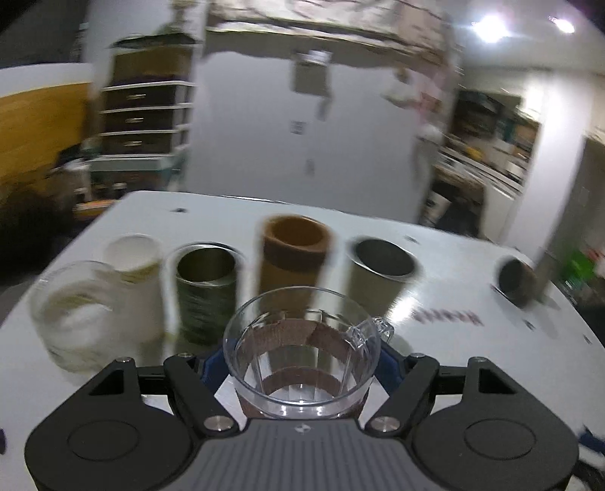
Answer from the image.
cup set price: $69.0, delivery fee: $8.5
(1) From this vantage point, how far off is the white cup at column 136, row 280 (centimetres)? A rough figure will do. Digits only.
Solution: 20
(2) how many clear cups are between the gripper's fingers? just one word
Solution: one
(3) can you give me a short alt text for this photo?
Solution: A black gripper holds a clear cup with a handle above a white table with several other cups on it.
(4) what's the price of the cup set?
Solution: The cup set costs $69.0.
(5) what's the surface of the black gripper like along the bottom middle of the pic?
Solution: It has thin ridges running up and down it.
